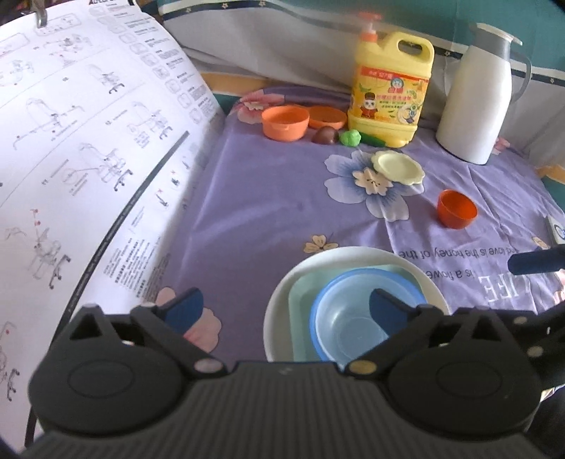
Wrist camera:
1. camera to the purple flowered cloth located at (268, 212) distance pls
A. 6.7 centimeters
B. 35.3 centimeters
C. 11.6 centimeters
D. 20.3 centimeters
B
2. Can you tell how far pixel (110, 308) is from the camera?
A. 15.0 centimeters
B. 23.7 centimeters
B
3. For this image, determine the depth of the large white printed instruction sheet located at (88, 158).
A. 26.2 centimeters
B. 126.4 centimeters
C. 57.6 centimeters
A
4. the camera and the white thermos jug located at (475, 102) more than 20 centimeters apart?
A. Yes
B. No
A
